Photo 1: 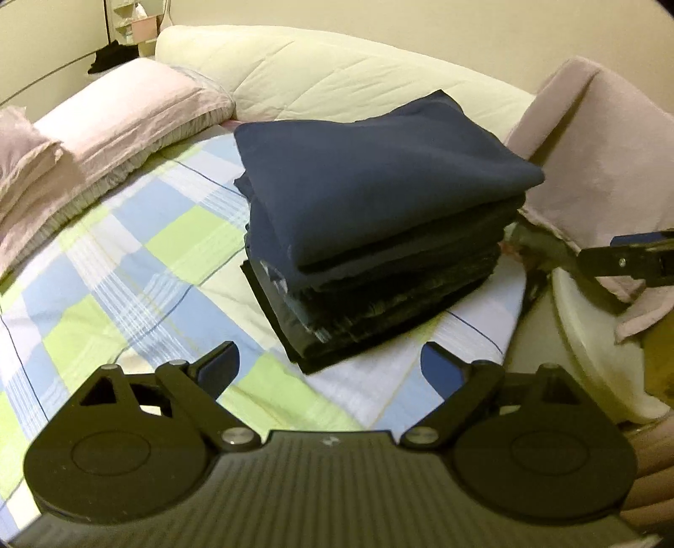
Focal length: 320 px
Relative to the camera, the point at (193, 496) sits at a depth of 4 cm.
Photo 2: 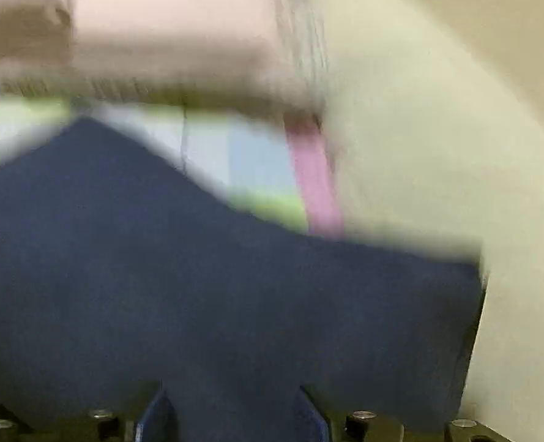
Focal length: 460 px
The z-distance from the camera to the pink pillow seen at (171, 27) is 74 cm.
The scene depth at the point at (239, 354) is 18 cm.
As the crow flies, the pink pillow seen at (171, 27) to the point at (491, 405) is 74 cm.
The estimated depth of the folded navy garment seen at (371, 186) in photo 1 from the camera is 26 cm.
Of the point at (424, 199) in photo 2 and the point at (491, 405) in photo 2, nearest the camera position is the point at (491, 405) in photo 2.
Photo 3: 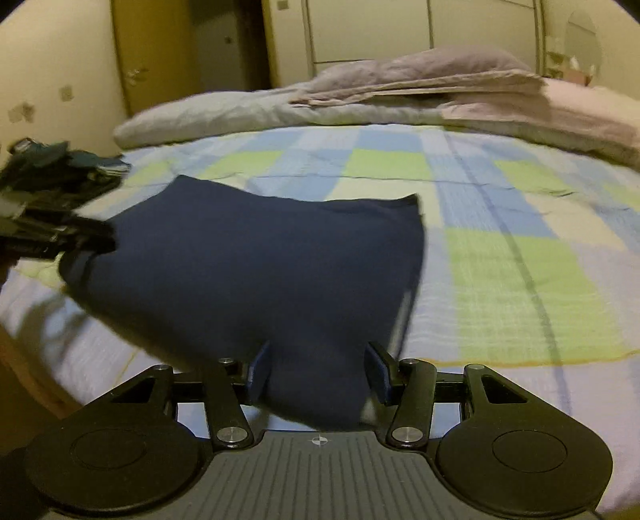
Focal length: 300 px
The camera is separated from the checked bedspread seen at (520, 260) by 24 cm.
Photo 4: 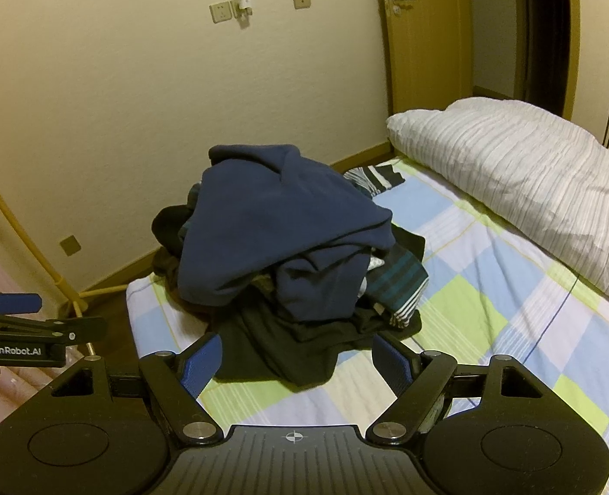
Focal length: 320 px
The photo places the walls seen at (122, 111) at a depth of 109 cm.
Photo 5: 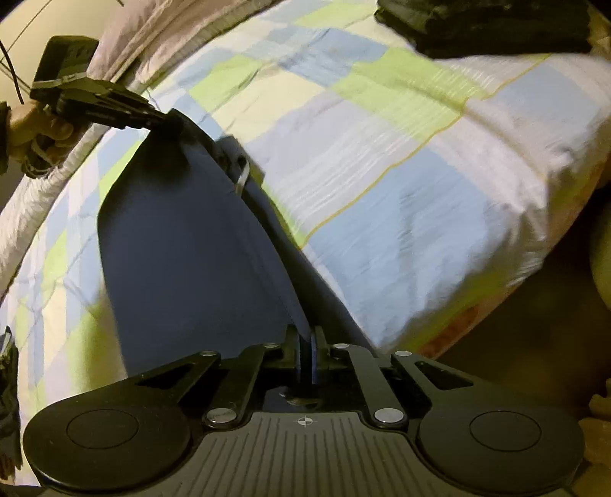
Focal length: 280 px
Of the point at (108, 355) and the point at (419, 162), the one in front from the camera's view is the point at (419, 162).
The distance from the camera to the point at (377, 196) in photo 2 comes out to 59 cm.
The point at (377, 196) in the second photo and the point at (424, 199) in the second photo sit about 10 cm from each other.
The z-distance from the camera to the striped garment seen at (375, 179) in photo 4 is 81 cm.
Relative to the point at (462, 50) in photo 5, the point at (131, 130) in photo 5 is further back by 22 cm.
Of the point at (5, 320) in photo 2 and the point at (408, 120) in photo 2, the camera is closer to the point at (5, 320) in photo 2.
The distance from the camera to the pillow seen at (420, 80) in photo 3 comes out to 65 cm.
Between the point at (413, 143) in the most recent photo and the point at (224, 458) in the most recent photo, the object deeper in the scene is the point at (413, 143) in the most recent photo.
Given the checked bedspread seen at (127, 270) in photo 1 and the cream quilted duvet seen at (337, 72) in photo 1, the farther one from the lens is the cream quilted duvet.
